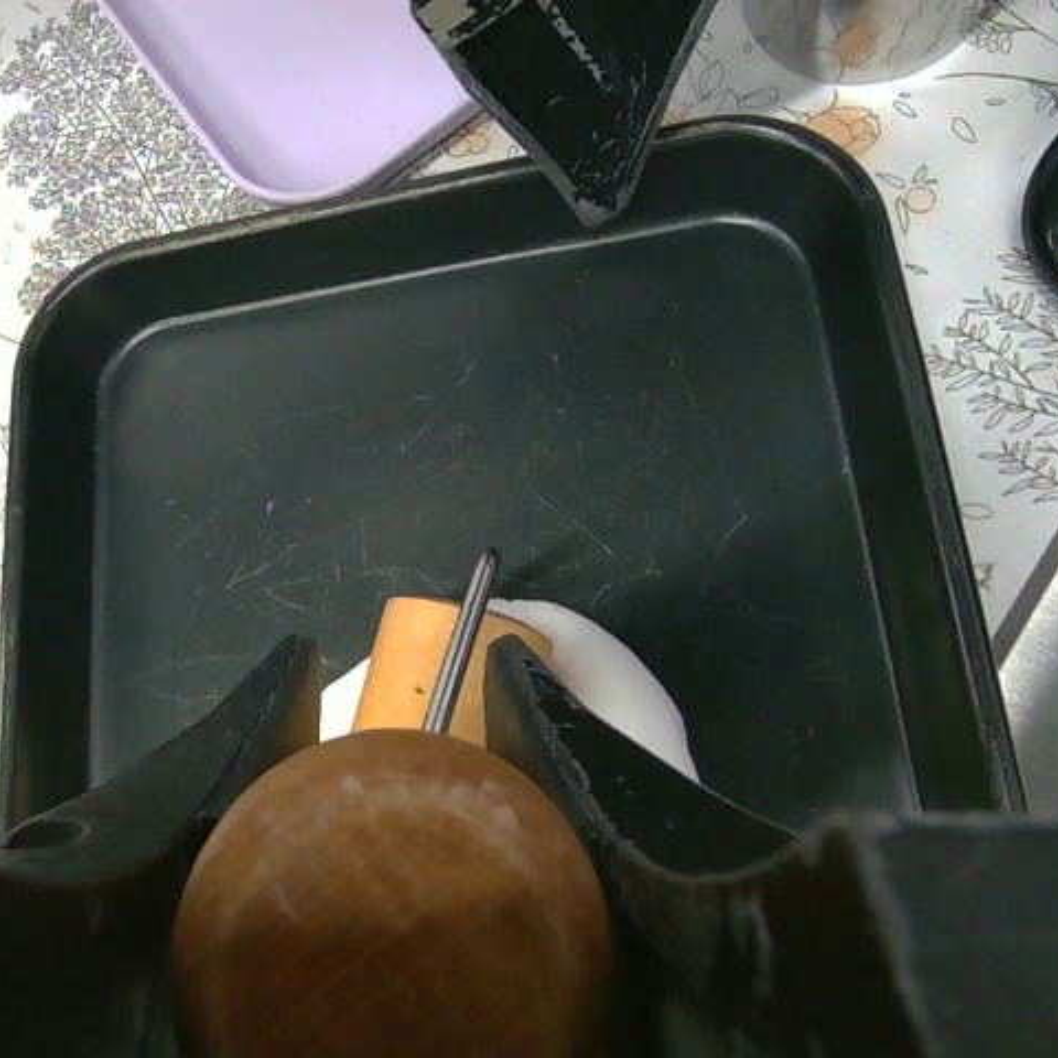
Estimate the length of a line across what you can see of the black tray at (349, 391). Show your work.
Actual span ≈ 24.2 cm
Opposite edges: (12, 474), (946, 474)
Span in the image = 946 − 12 = 934 px
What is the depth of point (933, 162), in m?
0.255
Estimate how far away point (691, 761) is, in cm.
22.7
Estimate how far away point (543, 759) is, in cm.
9.4
